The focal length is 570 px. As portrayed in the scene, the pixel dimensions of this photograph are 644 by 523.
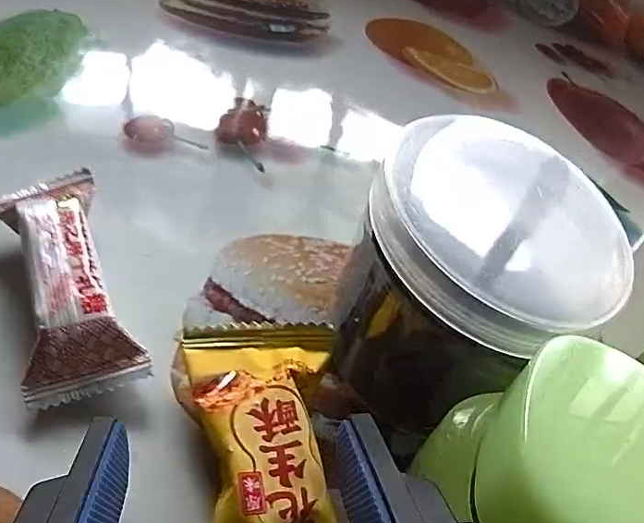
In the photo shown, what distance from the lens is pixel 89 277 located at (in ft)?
0.46

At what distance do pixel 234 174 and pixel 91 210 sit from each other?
53mm

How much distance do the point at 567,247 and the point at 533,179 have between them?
0.02 meters

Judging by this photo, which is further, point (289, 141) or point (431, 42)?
point (431, 42)

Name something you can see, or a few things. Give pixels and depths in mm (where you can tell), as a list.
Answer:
- yellow snack packet (273, 522): 109 mm
- green plastic container (588, 457): 87 mm
- clear-lidded jar (486, 261)
- table (135, 96): 218 mm
- red-and-white snack bar (71, 292): 134 mm

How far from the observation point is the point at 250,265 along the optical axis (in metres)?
0.18

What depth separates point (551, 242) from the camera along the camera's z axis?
0.13m

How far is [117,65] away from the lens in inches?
9.05

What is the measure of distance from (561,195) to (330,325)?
7.5 cm

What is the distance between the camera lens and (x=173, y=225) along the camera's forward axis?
179 mm

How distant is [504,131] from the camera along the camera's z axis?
14.9 cm

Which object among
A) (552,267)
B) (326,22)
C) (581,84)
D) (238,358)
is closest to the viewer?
(552,267)

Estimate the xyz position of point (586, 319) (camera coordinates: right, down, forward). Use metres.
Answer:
(0.057, 0.012, 0.113)

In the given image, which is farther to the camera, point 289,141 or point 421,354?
point 289,141

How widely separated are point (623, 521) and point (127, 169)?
18.0 centimetres

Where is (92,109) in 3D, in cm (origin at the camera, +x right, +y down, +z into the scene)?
(-8.9, -6.2, 20.8)

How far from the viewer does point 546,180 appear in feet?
0.46

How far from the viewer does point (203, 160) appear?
0.663ft
